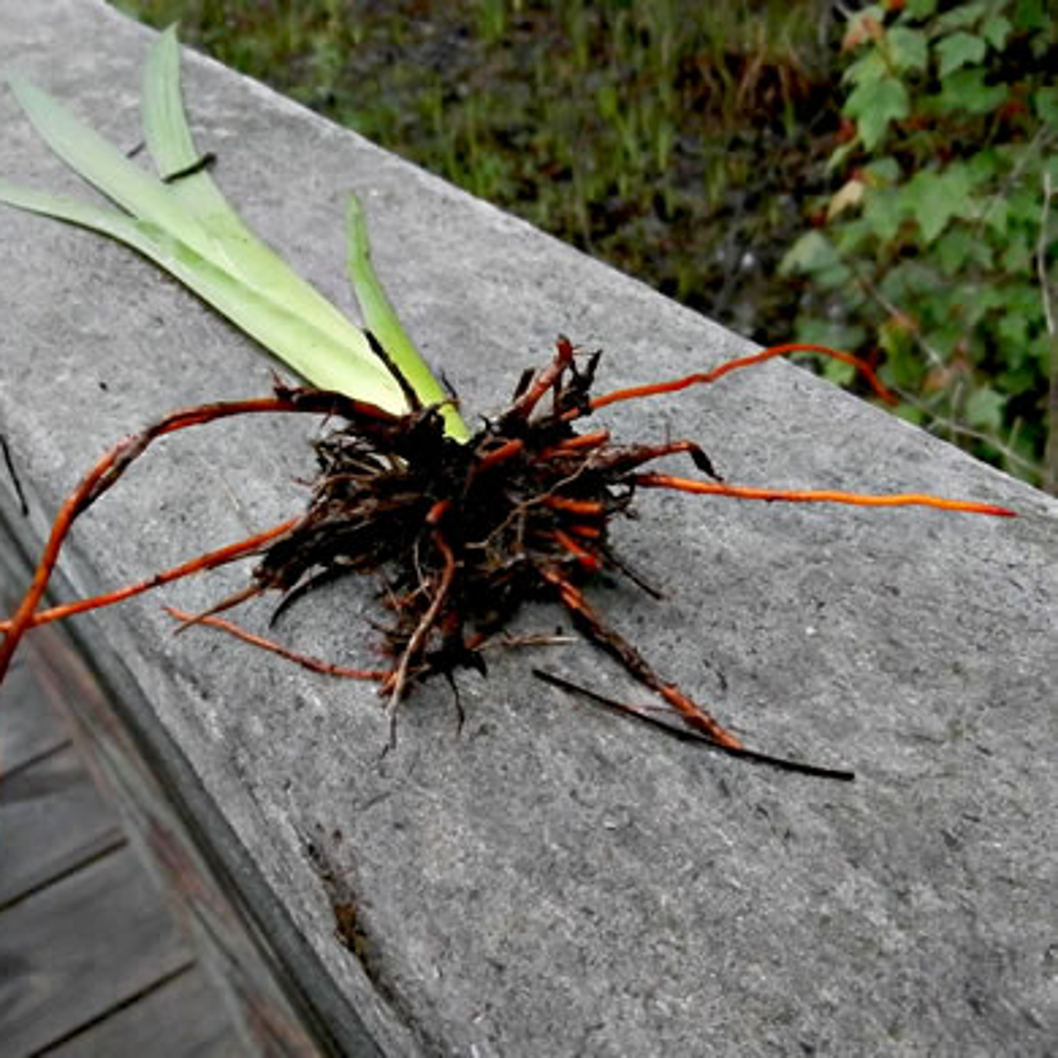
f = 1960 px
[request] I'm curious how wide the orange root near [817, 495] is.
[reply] I'd say 0.003 m.
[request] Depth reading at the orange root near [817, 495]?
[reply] 0.401 m or so.
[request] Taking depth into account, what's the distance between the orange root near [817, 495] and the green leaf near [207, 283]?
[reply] approx 0.176 m
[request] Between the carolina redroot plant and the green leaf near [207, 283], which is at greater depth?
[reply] It's the green leaf.
